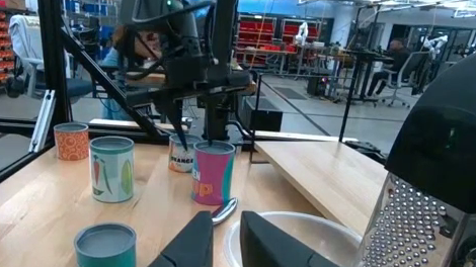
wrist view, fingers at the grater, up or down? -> Down.
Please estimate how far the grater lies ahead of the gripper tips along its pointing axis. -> 5.1 cm.
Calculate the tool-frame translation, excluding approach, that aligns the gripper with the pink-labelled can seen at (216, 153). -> Right by 1.6 cm; down by 8.9 cm.
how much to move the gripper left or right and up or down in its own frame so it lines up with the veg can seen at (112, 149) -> Left by 13.2 cm; down by 7.4 cm.
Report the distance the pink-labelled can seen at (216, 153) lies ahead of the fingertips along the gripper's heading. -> 38.0 cm.
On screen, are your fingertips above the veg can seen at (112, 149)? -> No.
